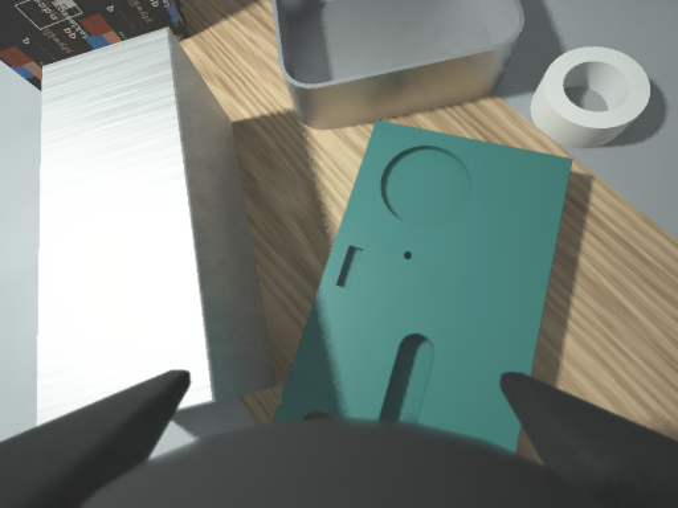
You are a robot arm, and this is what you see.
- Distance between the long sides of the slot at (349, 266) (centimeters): 0.7
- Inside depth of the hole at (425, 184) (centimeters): 0.4
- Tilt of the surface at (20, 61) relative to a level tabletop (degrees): 90
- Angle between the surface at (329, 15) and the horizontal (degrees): 0
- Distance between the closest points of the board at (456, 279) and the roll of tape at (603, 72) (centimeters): 2.2
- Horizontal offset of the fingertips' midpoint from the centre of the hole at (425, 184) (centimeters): 9.7
